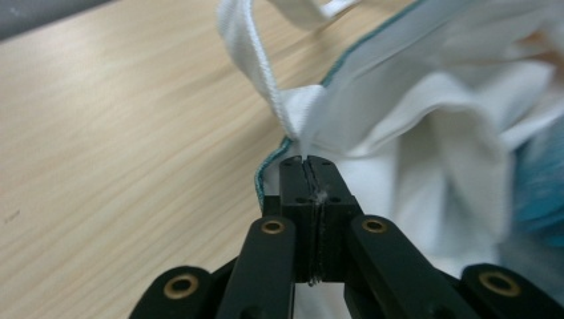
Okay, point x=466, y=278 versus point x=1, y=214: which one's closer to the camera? Point x=466, y=278.
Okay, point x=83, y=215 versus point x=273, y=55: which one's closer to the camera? Point x=83, y=215.
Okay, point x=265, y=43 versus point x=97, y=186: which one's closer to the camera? Point x=97, y=186.
